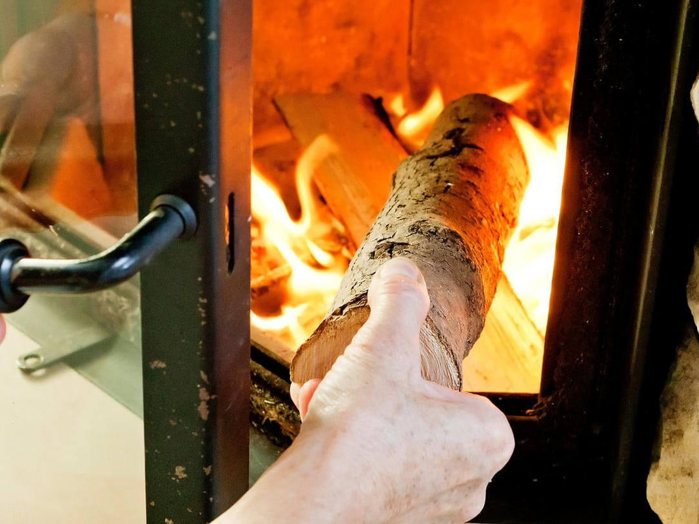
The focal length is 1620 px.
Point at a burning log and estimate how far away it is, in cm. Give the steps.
Location: (437, 238)
Edge pixels: (304, 381), (509, 107)
Apparent size = √((509 − 304)² + (381 − 107)²) = 342 px
Actual size ≈ 24.2 cm
Distance from the camera = focal length × actual size / apparent size = 1620 × 24.2 / 342 = 114.6 cm
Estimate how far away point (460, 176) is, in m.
1.194
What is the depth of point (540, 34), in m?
1.344
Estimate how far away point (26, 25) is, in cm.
84.2
